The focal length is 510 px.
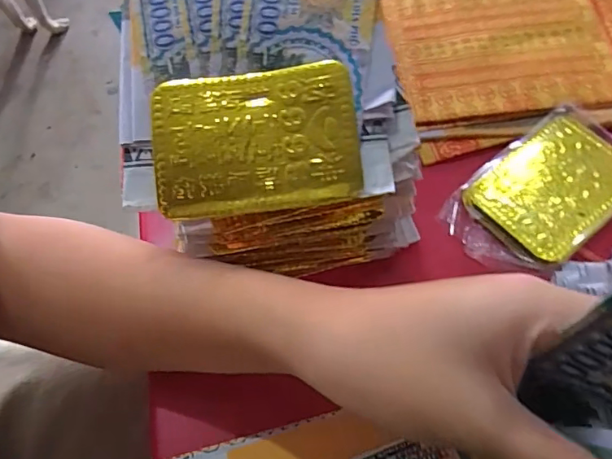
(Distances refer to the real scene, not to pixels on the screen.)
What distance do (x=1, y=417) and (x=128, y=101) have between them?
0.252 m

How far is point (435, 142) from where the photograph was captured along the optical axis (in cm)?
34.9

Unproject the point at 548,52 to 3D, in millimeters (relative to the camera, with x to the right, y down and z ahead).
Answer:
(174, -127, 370)

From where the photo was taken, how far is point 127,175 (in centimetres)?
23.1

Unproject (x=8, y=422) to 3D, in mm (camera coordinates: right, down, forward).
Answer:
(-205, 133, 340)

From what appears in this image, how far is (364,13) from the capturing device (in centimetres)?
23.8

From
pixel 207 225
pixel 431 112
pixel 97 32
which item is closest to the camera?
pixel 207 225

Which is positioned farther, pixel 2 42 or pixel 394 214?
pixel 2 42

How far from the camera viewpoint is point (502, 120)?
13.84 inches

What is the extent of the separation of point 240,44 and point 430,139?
0.161 metres

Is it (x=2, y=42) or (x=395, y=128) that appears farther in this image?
(x=2, y=42)

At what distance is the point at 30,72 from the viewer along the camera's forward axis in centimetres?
112.7

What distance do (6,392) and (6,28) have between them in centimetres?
121.3

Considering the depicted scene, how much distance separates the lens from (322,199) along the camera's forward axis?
8.94 inches

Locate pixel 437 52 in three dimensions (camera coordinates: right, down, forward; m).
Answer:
(0.096, -0.130, 0.375)

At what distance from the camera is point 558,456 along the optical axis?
15.6 centimetres

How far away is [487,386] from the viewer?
16.4 cm

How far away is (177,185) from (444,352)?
0.135 m

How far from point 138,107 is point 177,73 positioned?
0.025m

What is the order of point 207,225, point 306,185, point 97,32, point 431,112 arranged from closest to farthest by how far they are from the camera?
point 306,185, point 207,225, point 431,112, point 97,32

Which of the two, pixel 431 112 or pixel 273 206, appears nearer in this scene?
pixel 273 206

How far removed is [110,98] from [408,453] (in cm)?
103.2

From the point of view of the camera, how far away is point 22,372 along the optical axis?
0.353 meters
